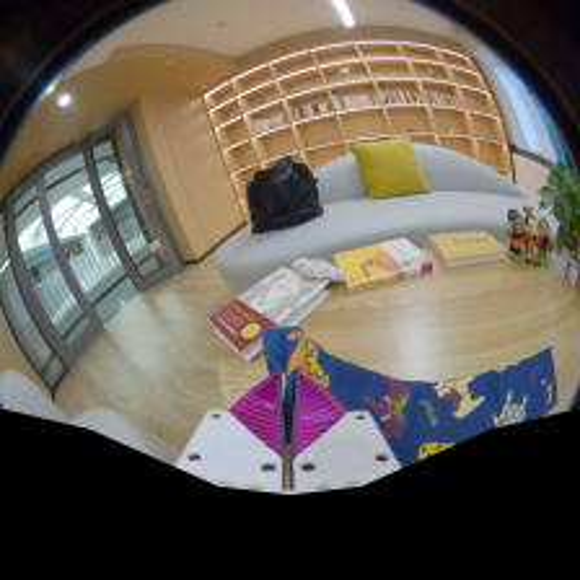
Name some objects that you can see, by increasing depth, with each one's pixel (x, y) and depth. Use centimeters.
- yellow book: [477, 247]; 39.7 cm
- red and white book: [283, 299]; 44.0 cm
- yellow book: [394, 260]; 46.6 cm
- white crumpled tissue: [306, 267]; 46.9 cm
- gray sofa: [467, 195]; 93.5 cm
- black bag: [283, 195]; 98.7 cm
- yellow pillow: [389, 167]; 107.9 cm
- glass door: [135, 226]; 215.5 cm

